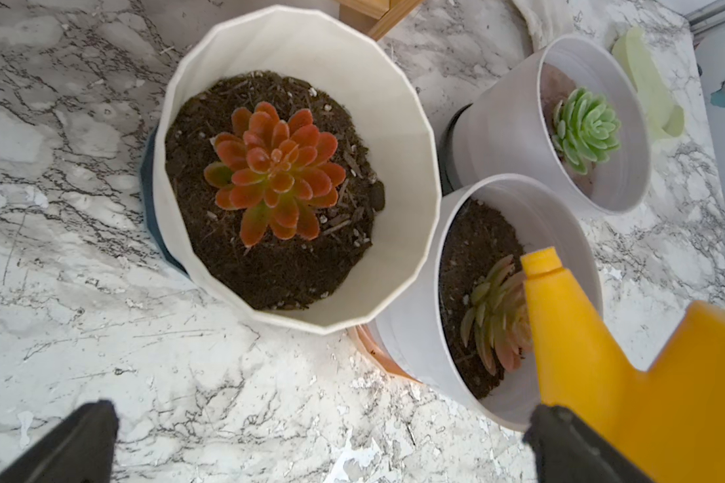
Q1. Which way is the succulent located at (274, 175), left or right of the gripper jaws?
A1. Left, as far as I can tell.

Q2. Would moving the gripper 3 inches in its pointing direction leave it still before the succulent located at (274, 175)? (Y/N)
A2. Y.

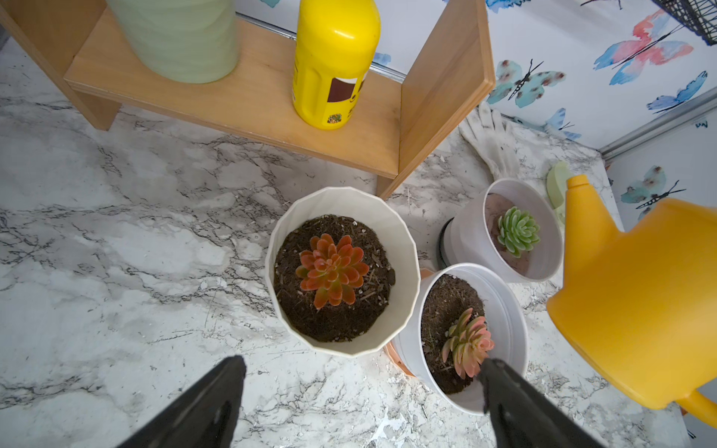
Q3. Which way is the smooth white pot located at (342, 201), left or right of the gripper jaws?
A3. Left, as far as I can tell.

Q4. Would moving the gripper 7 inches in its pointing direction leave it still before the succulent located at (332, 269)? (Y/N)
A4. N.

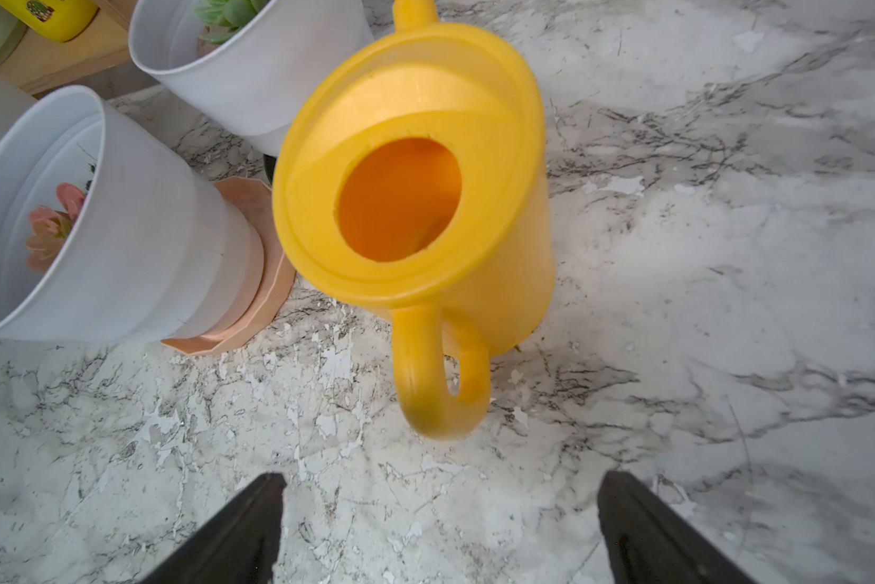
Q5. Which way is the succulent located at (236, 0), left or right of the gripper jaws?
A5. Left, as far as I can tell.

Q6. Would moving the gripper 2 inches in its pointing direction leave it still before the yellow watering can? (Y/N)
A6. N.

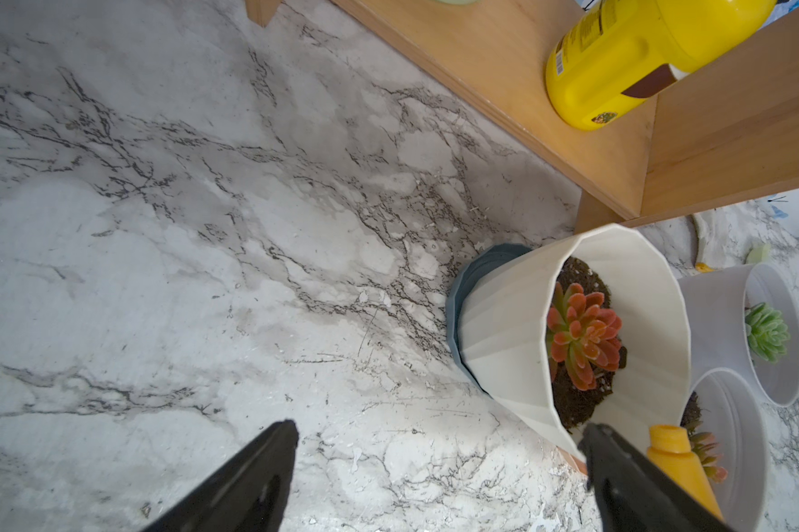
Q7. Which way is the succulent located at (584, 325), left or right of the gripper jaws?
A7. Right, as far as I can tell.

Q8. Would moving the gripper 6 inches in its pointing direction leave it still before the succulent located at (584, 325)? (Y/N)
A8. N.

